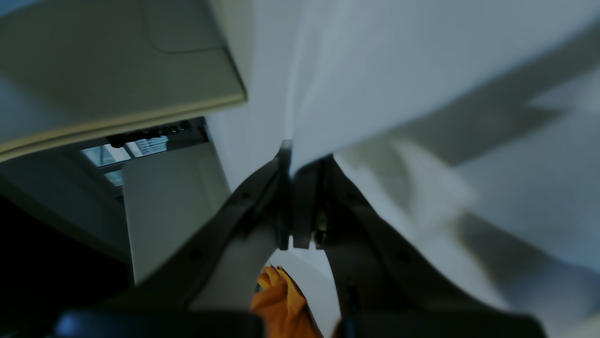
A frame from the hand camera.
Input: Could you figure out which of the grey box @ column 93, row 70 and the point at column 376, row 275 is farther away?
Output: The grey box @ column 93, row 70
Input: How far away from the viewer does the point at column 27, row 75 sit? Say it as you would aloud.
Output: Twenty-nine centimetres
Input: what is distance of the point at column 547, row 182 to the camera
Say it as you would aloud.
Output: Eight centimetres
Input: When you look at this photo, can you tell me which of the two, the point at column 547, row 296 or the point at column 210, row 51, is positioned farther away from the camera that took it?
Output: The point at column 210, row 51
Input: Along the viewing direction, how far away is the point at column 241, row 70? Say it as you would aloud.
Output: Thirty-three centimetres
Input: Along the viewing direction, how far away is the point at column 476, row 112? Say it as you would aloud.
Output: Ten centimetres
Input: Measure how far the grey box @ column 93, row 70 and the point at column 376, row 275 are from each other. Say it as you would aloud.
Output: Thirty-nine centimetres
